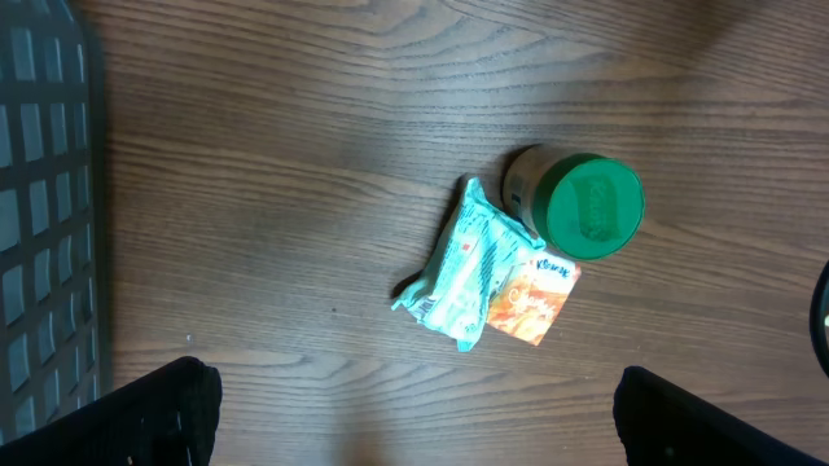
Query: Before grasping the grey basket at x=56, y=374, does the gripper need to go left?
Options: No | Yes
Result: Yes
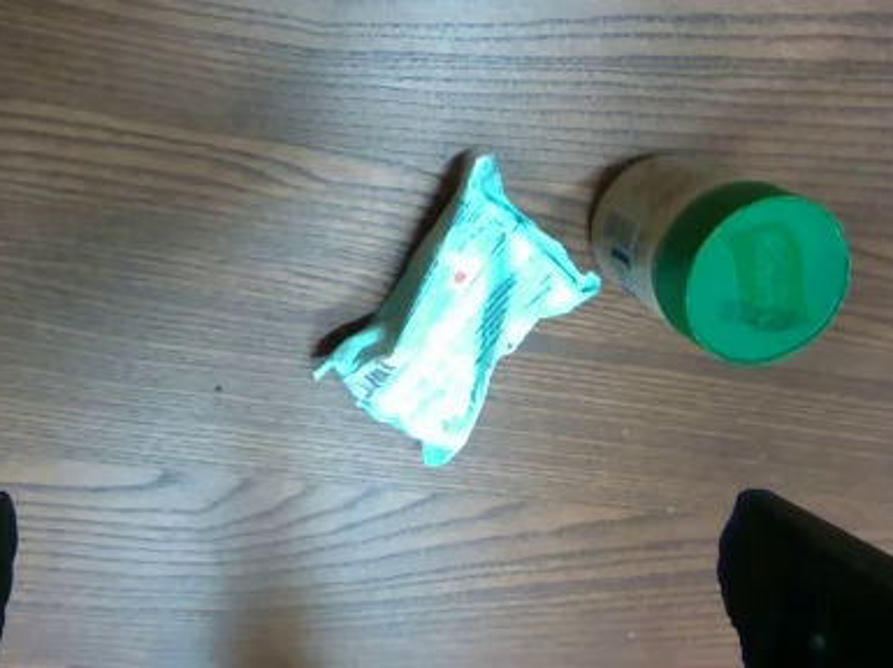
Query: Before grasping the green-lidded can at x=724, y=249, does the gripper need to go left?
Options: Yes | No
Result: No
